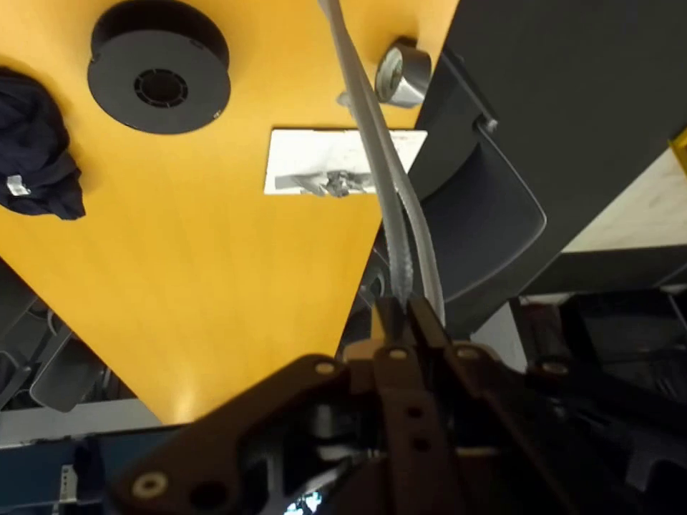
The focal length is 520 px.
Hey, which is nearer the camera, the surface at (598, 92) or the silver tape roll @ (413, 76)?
the silver tape roll @ (413, 76)
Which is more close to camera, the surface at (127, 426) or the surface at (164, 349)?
the surface at (164, 349)
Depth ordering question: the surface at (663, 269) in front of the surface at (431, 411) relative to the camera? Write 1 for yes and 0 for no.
0
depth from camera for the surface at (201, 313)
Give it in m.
1.66 m
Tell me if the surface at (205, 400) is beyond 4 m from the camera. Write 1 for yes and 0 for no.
0
